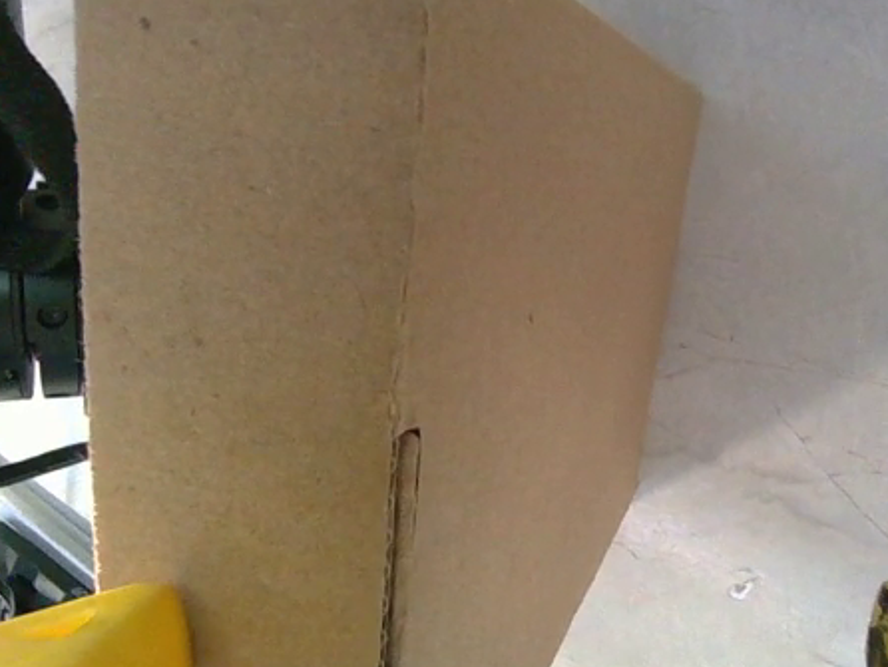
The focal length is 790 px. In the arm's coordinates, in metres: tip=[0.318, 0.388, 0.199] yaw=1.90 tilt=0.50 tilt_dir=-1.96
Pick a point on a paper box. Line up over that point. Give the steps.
Paper box: at (385, 178)
Where the gripper would land: (734, 362)
Error right in the image: about -0.008 m
Error up in the image: about 0.051 m
Image right, in the arm's axes = (cos(yaw), sin(yaw)) = (cos(1.90), sin(1.90)) = (-0.323, 0.946)
Image up, in the arm's axes = (-sin(yaw), cos(yaw)) = (-0.946, -0.323)
Move = error right * image right + error up * image up = -0.008 * (-0.323, 0.946) + 0.051 * (-0.946, -0.323) = (-0.046, -0.024) m
Goal = tip + move = (0.318, 0.388) + (-0.046, -0.024) = (0.272, 0.364) m
Length of the move = sqrt((-0.046)^2 + (-0.024)^2) = 0.052 m
Lined up to begin with (within 0.02 m)? 0.052 >= 0.02, so no
